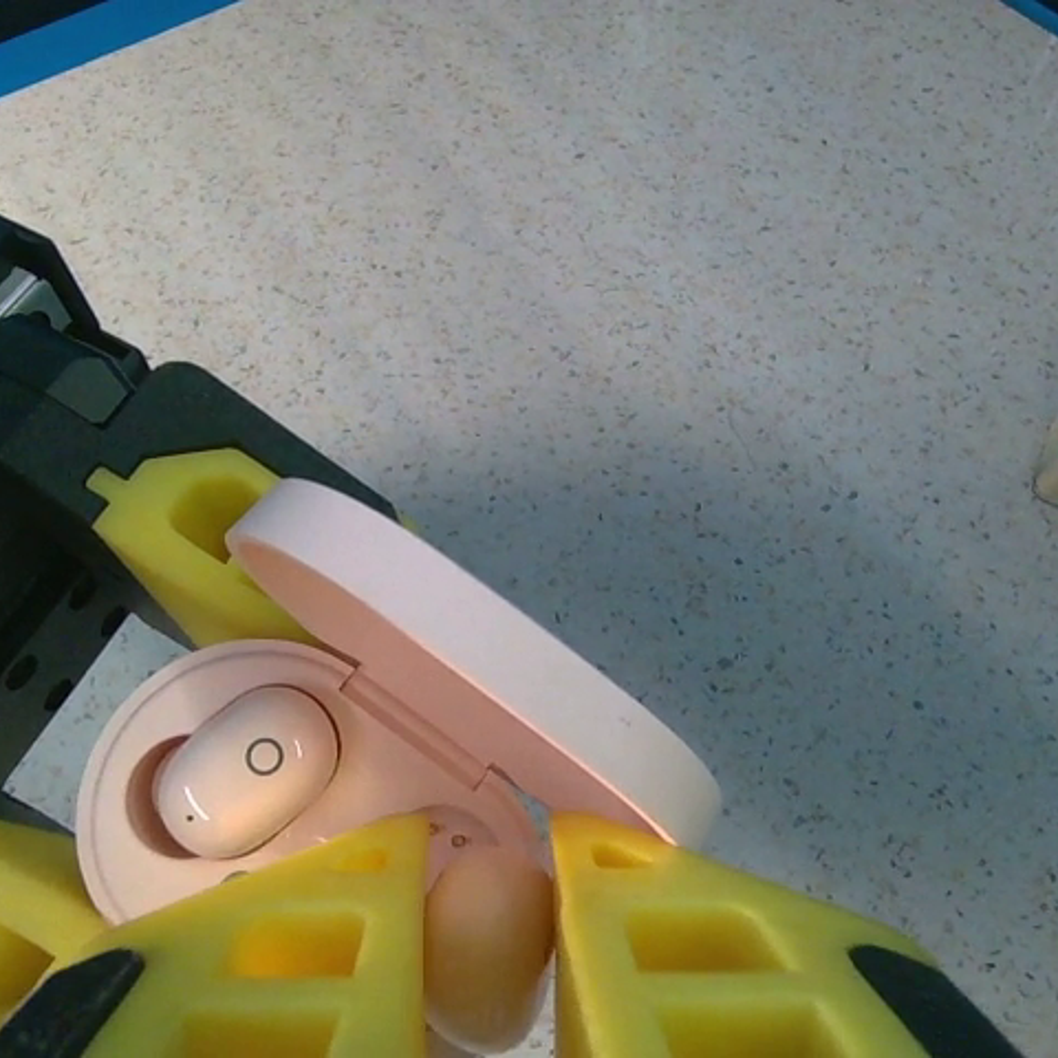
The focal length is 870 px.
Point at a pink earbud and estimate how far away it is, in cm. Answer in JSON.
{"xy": [261, 759], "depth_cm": 9.6}
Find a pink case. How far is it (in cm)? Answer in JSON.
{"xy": [426, 660], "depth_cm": 8.0}
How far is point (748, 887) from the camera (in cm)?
7.2
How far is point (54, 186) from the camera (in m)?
0.425
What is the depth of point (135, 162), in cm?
43.0
